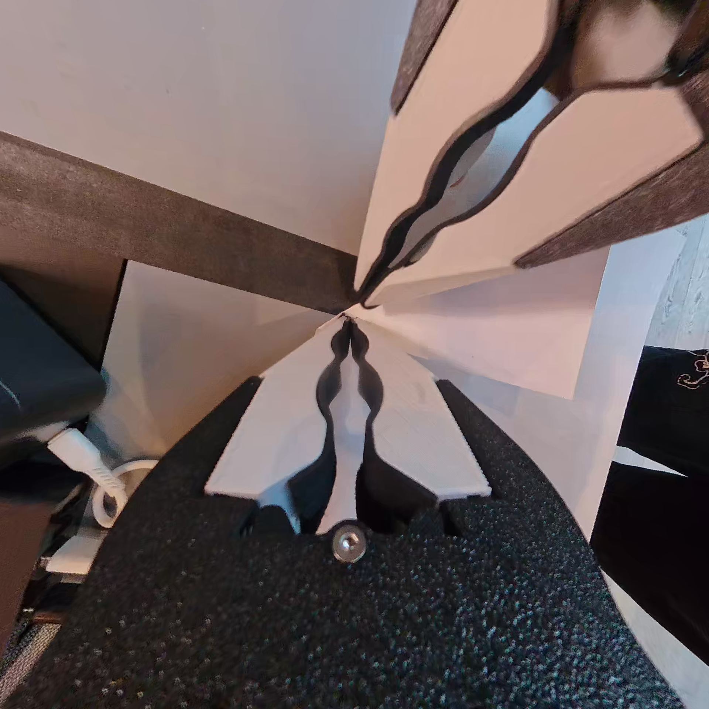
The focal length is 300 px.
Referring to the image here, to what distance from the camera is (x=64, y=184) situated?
0.122 m

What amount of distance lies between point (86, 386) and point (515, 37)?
6.69 inches

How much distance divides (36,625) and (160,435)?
0.086m

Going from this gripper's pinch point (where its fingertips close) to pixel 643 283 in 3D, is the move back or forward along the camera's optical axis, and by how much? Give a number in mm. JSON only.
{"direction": "forward", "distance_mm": 46}

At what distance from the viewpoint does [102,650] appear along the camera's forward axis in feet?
0.134

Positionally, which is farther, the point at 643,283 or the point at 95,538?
the point at 643,283

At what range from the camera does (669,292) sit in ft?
3.682

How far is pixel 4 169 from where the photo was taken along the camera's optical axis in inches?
4.60

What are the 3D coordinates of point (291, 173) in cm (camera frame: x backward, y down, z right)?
(-14.2, -8.7, -3.0)

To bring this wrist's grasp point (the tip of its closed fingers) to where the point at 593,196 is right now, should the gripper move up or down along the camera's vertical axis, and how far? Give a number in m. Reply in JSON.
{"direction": "up", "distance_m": 0.024}

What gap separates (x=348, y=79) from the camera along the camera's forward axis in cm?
14.6

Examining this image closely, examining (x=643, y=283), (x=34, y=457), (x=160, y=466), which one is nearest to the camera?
(x=160, y=466)

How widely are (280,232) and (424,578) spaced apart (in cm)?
14.2

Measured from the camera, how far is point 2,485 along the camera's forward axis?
0.347 ft

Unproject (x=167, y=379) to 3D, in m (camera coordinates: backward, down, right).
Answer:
(-0.136, 0.012, -0.086)

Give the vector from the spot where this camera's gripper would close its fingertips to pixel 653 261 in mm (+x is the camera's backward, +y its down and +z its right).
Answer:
(-46, -47, 200)

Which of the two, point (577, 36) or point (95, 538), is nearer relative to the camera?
point (577, 36)

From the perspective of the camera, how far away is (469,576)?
1.89 inches

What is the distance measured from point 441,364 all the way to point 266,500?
127mm

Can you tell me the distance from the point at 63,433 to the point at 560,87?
0.699 ft

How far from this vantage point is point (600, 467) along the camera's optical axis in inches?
7.91

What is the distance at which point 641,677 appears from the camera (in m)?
0.041

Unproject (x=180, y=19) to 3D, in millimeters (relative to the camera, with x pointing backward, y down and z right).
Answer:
(-127, -143, -74)

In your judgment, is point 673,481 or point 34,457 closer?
point 34,457

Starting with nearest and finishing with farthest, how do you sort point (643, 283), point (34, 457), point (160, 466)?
point (160, 466)
point (34, 457)
point (643, 283)

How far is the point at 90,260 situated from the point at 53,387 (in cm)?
5.9

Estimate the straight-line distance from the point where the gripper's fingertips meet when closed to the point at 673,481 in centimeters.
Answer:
50.5
